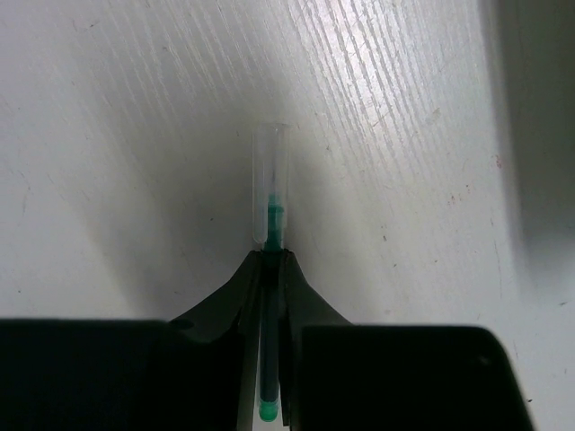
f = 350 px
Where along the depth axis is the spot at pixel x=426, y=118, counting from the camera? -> 12.9 centimetres
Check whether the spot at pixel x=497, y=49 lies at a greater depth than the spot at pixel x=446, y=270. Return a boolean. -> false
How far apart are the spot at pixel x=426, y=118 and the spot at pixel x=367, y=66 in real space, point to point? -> 2.9 centimetres
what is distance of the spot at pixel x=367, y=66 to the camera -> 12.3 centimetres
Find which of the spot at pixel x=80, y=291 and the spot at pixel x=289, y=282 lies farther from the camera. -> the spot at pixel x=80, y=291
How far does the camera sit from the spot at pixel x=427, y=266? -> 15.1 centimetres
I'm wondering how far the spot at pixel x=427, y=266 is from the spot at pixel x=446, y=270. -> 0.9 centimetres
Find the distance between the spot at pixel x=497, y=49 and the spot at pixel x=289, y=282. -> 10.8 centimetres
